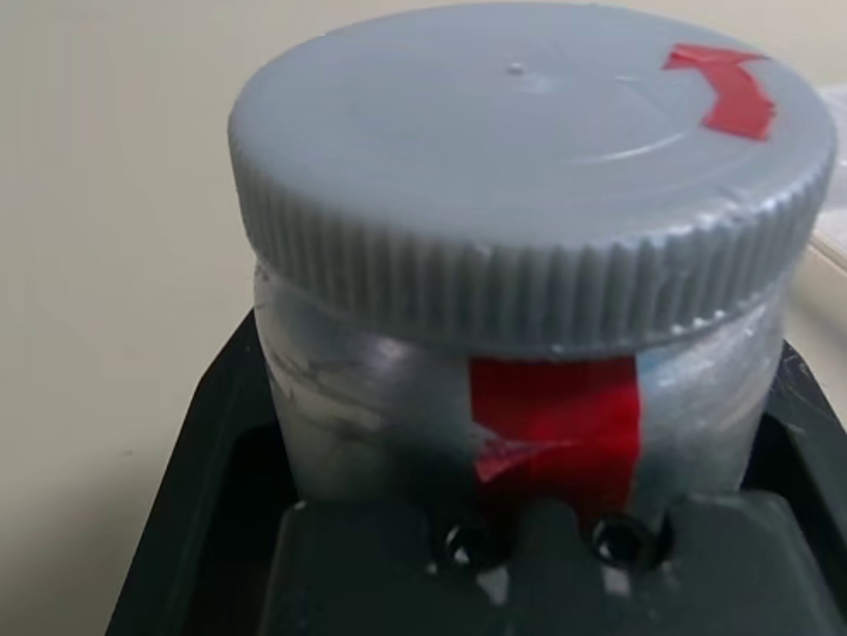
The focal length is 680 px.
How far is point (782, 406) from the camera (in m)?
0.080
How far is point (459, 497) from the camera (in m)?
0.066
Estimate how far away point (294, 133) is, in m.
0.064
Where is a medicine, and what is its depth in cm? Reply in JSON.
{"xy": [528, 219], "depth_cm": 5.5}
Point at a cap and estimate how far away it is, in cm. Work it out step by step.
Pixel: (531, 176)
Endpoints: (236, 179), (827, 179)
Size in pixels = 827 - 236 = 591 px
True size ≈ 5.5 cm
Depth = focal length · true size / size in pixels = 680 · 5.5 / 591 = 6.3 cm
